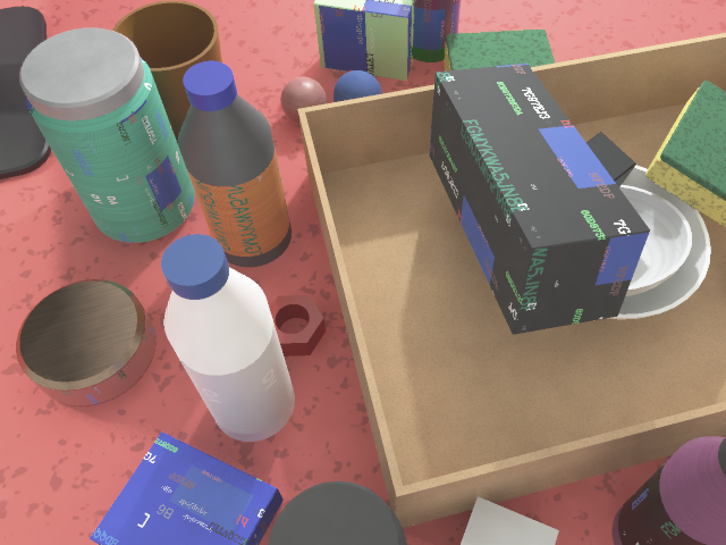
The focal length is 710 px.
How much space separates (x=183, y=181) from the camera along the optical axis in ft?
1.835

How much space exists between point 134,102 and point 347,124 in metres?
0.163

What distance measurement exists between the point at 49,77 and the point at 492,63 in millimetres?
353

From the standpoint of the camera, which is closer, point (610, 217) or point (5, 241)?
point (610, 217)

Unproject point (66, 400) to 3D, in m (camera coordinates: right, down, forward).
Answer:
(-0.198, 0.085, 0.490)

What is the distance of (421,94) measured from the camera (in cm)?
55.4

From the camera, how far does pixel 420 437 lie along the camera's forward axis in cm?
47.6

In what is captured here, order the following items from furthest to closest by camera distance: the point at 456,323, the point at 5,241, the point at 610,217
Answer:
the point at 5,241 > the point at 456,323 > the point at 610,217

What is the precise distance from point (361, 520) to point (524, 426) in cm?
16.9

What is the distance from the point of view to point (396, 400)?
49.1 centimetres

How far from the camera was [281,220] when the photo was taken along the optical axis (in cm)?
53.9

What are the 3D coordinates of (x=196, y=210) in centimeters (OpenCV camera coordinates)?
(-13.5, -5.0, 59.1)

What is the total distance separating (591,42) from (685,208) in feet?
0.789

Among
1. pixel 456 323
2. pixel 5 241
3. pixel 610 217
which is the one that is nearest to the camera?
pixel 610 217

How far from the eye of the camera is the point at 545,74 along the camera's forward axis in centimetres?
56.5

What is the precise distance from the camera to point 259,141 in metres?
0.468

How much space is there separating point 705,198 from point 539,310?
0.184 meters

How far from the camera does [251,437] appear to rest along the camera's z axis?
477 mm

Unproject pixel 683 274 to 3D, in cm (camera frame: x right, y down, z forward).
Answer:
(23.3, 0.1, 50.9)

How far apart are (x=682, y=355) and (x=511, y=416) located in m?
0.135

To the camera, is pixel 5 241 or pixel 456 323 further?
pixel 5 241

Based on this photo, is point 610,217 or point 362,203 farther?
point 362,203

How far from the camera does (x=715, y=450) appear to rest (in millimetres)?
325
